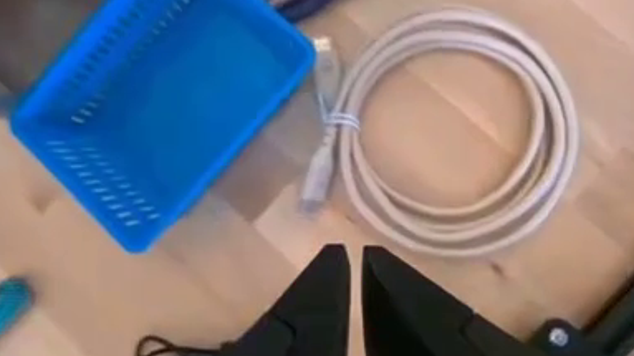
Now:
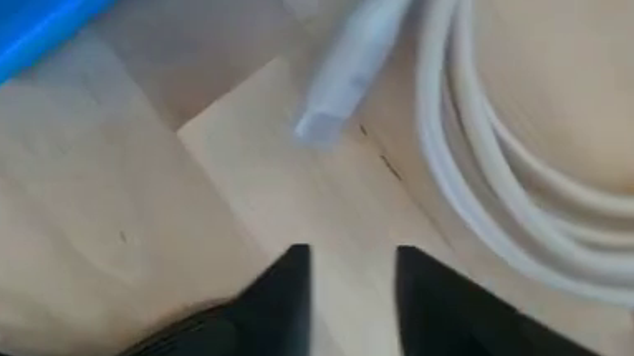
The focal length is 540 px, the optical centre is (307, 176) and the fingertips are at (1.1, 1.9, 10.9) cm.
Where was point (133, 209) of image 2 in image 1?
[239, 264]
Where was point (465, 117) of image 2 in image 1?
[368, 188]
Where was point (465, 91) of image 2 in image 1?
[363, 177]
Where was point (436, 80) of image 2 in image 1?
[350, 175]
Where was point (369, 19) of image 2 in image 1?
[319, 157]
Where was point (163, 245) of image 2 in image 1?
[254, 279]
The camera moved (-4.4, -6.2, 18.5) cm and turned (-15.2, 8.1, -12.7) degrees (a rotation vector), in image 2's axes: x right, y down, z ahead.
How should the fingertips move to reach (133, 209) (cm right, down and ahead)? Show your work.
Same point in image 1: (239, 264)
Lens distortion: small
With the camera's turn undone = (239, 264) rotated by (15.2, -8.1, 12.7) degrees = (158, 95)
Shift in y = 95 − 209 = -114 px
Pixels from centre = 95 − 176 = -81 px
Depth = (focal length × move down − pixels from centre × move ahead) / shift = (540 × (-6.2) − (-81) × 18.5) / (-114) = (-3348 − (-1498.5)) / (-114) = -1849.5 / (-114) = 16.2 cm
Right of the camera = (x − centre x) × depth / focal length = (133 − 307) × 16.2 / 540 = -5.2 cm
Down from the camera = (y − centre y) × depth / focal length = (209 − 176) × 16.2 / 540 = 1.0 cm
From the fingertips = (right, down, depth) − fingertips = (-5.2, 1.0, 16.2) − (1.1, 1.9, 10.9) = (-6.3, -0.9, 5.3) cm
Between the fingers? no
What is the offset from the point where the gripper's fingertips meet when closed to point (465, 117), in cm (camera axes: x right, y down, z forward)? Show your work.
Same point in image 1: (368, 188)
Lens distortion: small
With the camera's turn undone = (368, 188) rotated by (15.2, -8.1, 12.7) degrees = (304, 48)
Shift in x = 304 − 465 = -161 px
Pixels from centre = 304 − 307 = -3 px
Depth = (focal length × move right − pixels from centre × move ahead) / shift = (540 × (-4.4) − (-3) × 18.5) / (-161) = (-2376 − (-55.5)) / (-161) = -2320.5 / (-161) = 14.4 cm
Right of the camera = (x − centre x) × depth / focal length = (465 − 307) × 14.4 / 540 = 4.2 cm
Down from the camera = (y − centre y) × depth / focal length = (117 − 176) × 14.4 / 540 = -1.6 cm
From the fingertips = (right, down, depth) − fingertips = (4.2, -1.6, 14.4) − (1.1, 1.9, 10.9) = (3.1, -3.5, 3.5) cm
Between the fingers? no
